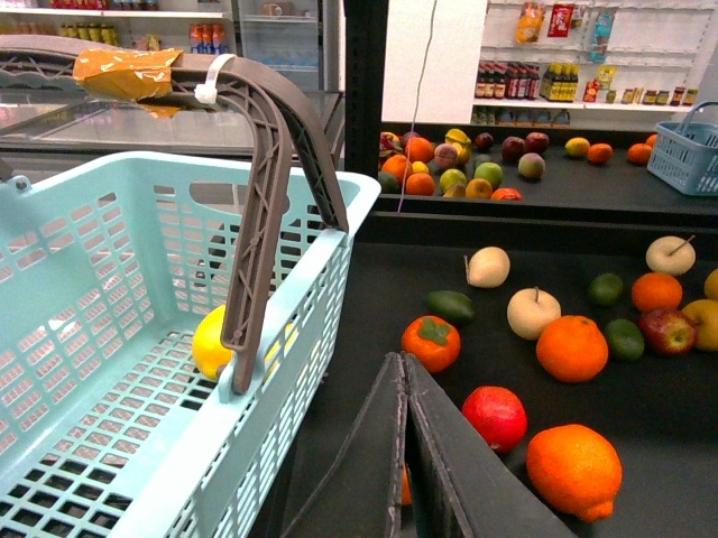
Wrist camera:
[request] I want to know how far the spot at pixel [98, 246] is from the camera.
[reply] 433 millimeters
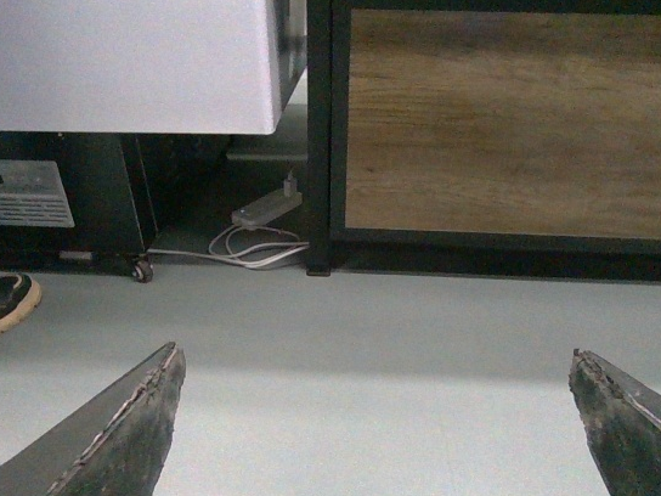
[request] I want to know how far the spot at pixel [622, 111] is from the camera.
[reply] 841 millimeters
